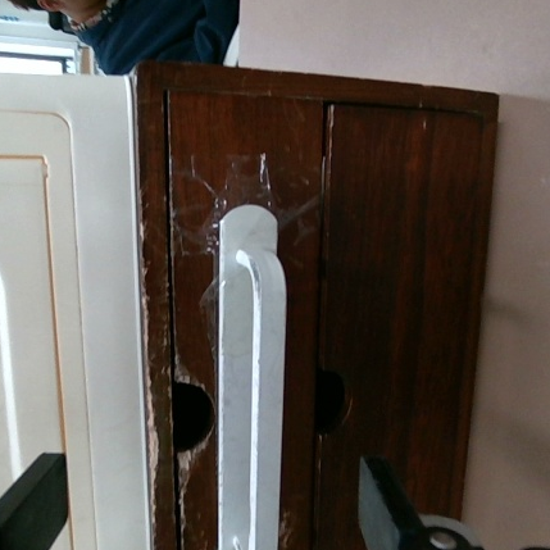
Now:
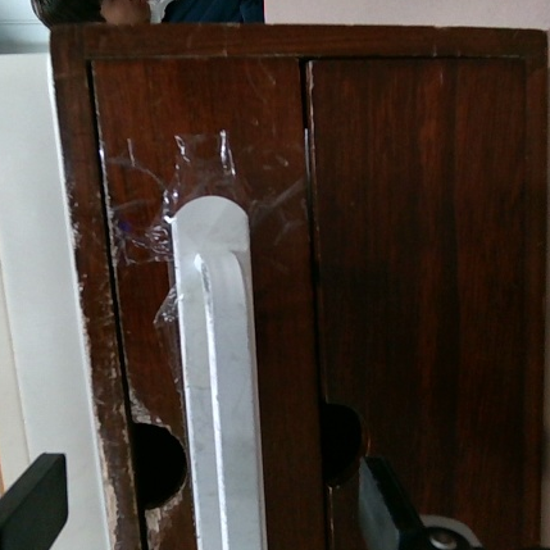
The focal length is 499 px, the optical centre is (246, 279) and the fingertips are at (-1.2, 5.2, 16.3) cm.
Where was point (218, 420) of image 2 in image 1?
[257, 378]
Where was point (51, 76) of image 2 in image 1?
[133, 99]
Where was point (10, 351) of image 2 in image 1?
[79, 322]
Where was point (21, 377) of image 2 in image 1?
[86, 343]
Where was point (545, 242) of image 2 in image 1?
[486, 255]
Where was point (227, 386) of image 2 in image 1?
[266, 353]
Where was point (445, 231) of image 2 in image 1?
[418, 242]
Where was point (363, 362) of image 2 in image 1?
[351, 339]
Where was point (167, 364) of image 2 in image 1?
[206, 336]
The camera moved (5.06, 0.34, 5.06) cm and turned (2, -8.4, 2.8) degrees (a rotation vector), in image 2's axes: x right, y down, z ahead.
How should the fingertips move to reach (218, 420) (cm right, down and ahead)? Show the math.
Same point in image 1: (257, 378)
Lens distortion: small
With the camera's turn undone = (257, 378) rotated by (-2, 8.4, -2.8) degrees = (337, 395)
Disparity in x = 337 − 218 = 119 px
Pixels from centre = 337 − 246 = 91 px
Depth = (focal length × move right − pixels from centre × move ahead) ÷ disparity = (499 × 5.06 − 91 × 5.06) ÷ 119 = (2524.94 − 460.46) ÷ 119 = 2064.48 ÷ 119 = 17.3 cm
Right of the camera = (x − centre x) × depth ÷ focal length = (218 − 246) × 17.3 ÷ 499 = -1.0 cm
Down from the camera = (y − centre y) × depth ÷ focal length = (420 − 279) × 17.3 ÷ 499 = 4.9 cm
Offset = (right, down, depth) − fingertips = (-1.0, 4.9, 17.3) − (-1.2, 5.2, 16.3) = (0.2, -0.3, 1.0) cm
Is that point where the fingertips would close? maybe
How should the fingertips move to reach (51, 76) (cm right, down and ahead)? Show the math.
Same point in image 1: (133, 99)
Lens distortion: small
With the camera's turn undone = (133, 99) rotated by (-2, 8.4, -2.8) degrees = (201, 126)
Disparity in x = 201 − 51 = 150 px
Pixels from centre = 201 − 246 = -45 px
Depth = (focal length × move right − pixels from centre × move ahead) ÷ disparity = (499 × 5.06 − (-45) × 5.06) ÷ 150 = (2524.94 − (-227.7)) ÷ 150 = 2752.64 ÷ 150 = 18.4 cm
Right of the camera = (x − centre x) × depth ÷ focal length = (51 − 246) × 18.4 ÷ 499 = -7.2 cm
Down from the camera = (y − centre y) × depth ÷ focal length = (76 − 279) × 18.4 ÷ 499 = -7.5 cm
Offset = (right, down, depth) − fingertips = (-7.2, -7.5, 18.4) − (-1.2, 5.2, 16.3) = (-6.0, -12.7, 2.1) cm
Is that point where the fingertips would close? no
